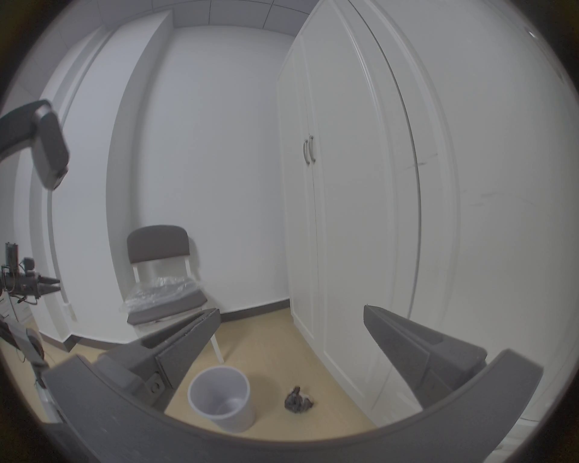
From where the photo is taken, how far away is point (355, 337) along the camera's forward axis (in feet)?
1.440

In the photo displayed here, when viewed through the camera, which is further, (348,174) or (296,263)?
(296,263)

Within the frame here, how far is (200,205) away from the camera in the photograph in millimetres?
974

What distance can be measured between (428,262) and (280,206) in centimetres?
104.0

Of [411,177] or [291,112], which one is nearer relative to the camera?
[411,177]

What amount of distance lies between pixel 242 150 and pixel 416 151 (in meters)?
1.094

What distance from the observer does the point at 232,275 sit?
1094mm

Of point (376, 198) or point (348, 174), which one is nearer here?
point (376, 198)

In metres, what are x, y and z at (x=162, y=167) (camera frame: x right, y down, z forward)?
(-0.870, -0.445, 0.842)

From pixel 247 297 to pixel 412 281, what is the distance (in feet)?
3.738

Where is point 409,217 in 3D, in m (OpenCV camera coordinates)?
(0.242, -0.029, 0.264)

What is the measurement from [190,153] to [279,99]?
701mm

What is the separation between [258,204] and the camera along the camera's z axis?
44.21 inches

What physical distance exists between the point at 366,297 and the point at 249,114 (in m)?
1.368

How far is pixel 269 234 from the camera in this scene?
3.853ft

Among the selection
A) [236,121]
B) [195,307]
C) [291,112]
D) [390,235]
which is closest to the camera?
[390,235]

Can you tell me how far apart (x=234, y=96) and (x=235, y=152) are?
504 mm

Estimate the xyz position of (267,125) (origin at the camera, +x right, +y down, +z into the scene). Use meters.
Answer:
(-0.174, -0.847, 1.081)

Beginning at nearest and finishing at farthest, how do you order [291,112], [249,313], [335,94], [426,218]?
[426,218], [335,94], [291,112], [249,313]

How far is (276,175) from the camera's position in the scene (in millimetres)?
1151

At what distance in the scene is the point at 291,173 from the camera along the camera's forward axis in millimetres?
790

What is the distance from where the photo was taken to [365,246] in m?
0.392

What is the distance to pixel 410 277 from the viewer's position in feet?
0.879
